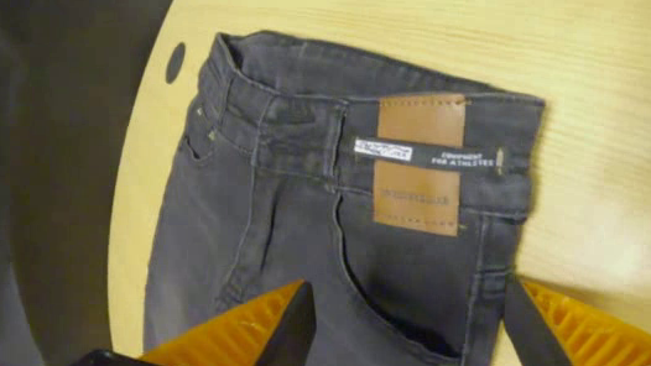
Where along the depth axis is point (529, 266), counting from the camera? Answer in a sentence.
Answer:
That's 5.5 inches.
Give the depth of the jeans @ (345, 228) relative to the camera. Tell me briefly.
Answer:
8.2 inches, roughly.
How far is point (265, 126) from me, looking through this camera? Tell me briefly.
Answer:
Roughly 9.9 inches.
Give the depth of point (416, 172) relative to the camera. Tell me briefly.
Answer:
Looks like 6.9 inches.
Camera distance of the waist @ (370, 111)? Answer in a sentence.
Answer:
I'd say 7.8 inches.
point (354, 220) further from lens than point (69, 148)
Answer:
No.
